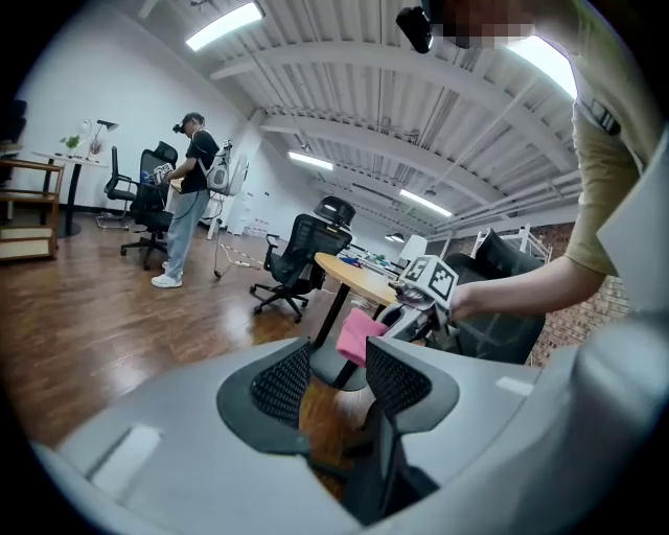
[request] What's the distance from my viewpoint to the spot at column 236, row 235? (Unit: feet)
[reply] About 11.6 feet from the camera.
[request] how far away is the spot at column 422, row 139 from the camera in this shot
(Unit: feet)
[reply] Roughly 6.5 feet.
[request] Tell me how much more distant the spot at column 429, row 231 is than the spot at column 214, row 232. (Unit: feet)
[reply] By about 6.3 feet.
